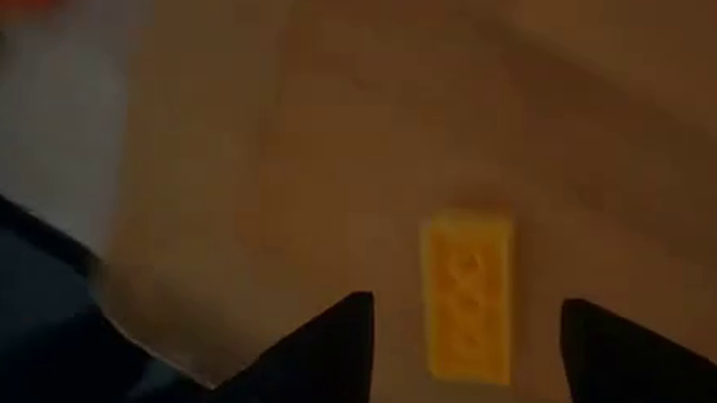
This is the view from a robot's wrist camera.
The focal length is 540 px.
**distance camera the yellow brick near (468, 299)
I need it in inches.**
About 7.9 in

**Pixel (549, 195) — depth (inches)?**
About 7.8 in

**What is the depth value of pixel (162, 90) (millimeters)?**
About 256 mm

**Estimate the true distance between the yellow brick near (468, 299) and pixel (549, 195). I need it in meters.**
About 0.050 m

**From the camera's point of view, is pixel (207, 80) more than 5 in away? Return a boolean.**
True

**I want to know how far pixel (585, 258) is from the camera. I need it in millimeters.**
About 200 mm

